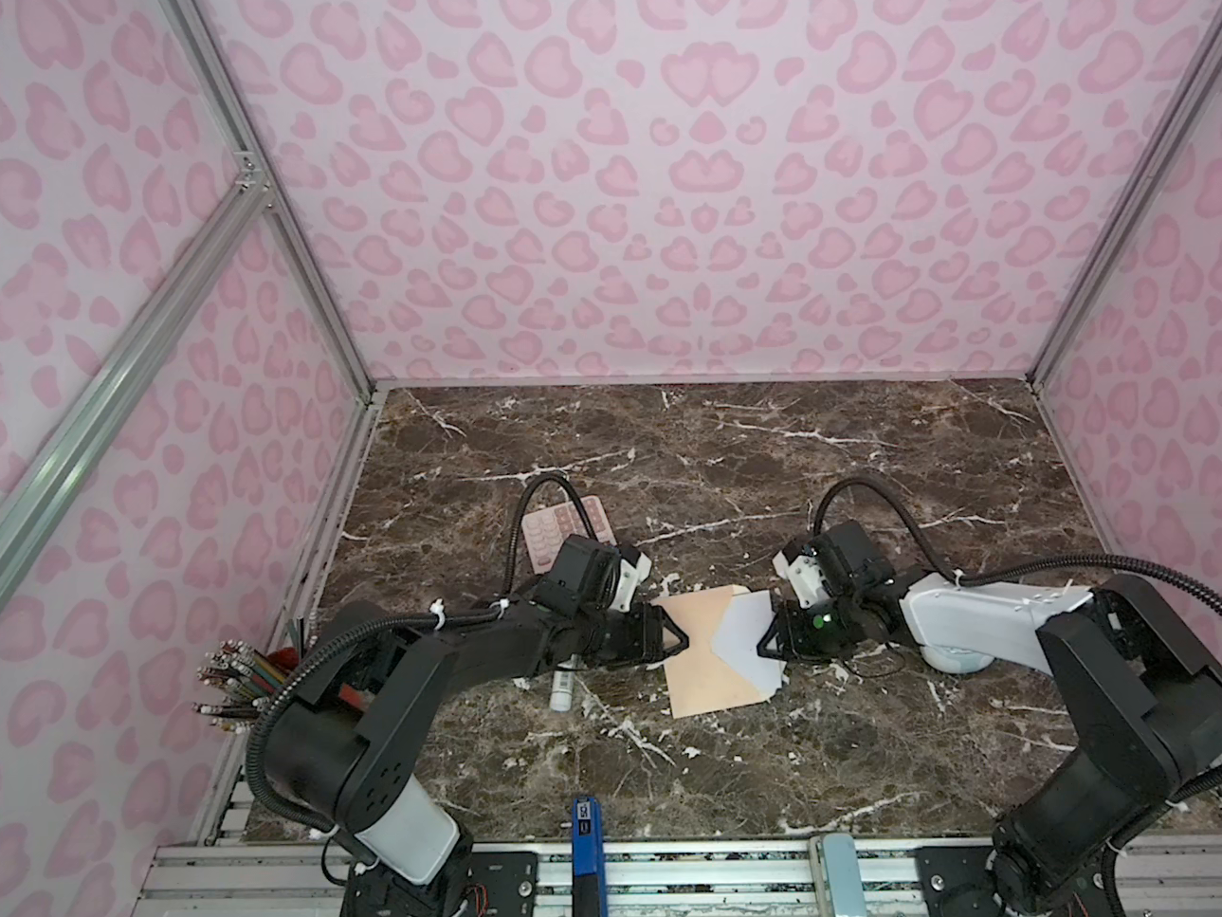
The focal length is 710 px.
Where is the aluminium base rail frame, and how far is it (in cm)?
(768, 907), 73.9 cm
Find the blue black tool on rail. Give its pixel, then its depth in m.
(590, 894), 0.723 m
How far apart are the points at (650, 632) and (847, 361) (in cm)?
65.0
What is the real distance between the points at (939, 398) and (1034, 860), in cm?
73.8
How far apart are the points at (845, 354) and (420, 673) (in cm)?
95.4
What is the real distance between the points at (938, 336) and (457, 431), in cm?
82.5
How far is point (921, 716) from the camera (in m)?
0.867
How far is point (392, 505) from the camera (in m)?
1.073
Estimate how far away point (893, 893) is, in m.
0.759
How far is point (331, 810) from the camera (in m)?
0.448
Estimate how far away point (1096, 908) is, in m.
0.731
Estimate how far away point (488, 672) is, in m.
0.602
